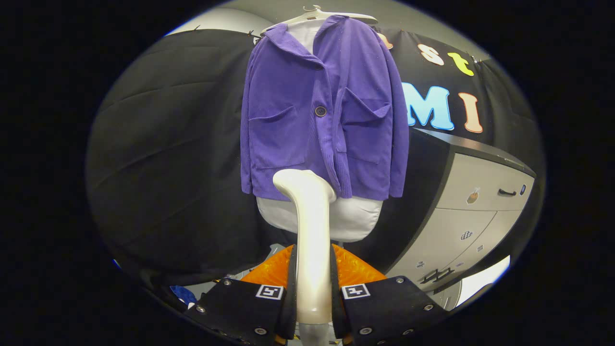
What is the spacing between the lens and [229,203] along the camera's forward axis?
0.854 meters

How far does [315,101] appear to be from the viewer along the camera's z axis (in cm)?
25.9

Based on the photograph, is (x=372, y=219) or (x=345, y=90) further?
(x=372, y=219)

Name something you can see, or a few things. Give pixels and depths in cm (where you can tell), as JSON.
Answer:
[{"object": "garment steamer", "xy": [310, 226]}, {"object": "purple jacket", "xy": [322, 110], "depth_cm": 26.1}, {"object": "pale hanger", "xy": [319, 14]}]

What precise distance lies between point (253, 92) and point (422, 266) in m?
0.821

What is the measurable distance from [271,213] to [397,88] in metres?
0.446

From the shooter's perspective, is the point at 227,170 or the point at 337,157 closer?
the point at 337,157

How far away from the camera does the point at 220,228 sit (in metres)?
0.810

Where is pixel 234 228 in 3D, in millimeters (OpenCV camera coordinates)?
(-512, 369, 893)

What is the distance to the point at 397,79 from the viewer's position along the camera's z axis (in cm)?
23.1

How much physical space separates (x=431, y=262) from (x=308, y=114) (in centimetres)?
64.9

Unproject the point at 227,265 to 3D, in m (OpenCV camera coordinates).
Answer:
(-0.618, 0.718, 0.854)

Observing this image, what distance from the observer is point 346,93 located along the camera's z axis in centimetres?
23.6

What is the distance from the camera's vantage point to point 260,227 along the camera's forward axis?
107.6cm

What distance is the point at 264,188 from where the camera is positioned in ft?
1.128

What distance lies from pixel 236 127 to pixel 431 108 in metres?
1.126

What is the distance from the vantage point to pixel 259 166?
1.108ft
